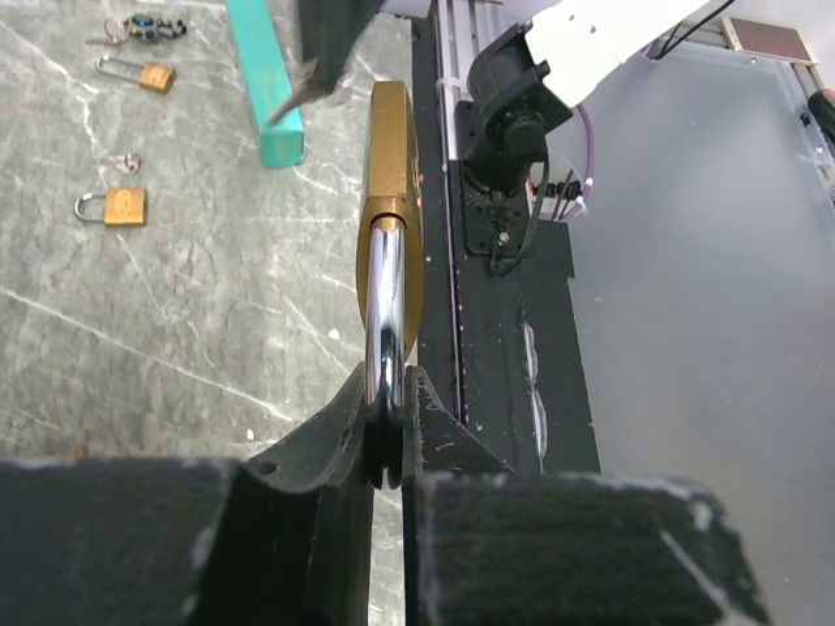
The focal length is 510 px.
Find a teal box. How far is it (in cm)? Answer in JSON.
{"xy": [258, 51], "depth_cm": 49.4}
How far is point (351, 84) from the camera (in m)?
0.57
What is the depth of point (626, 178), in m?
0.58
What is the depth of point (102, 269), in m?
0.43
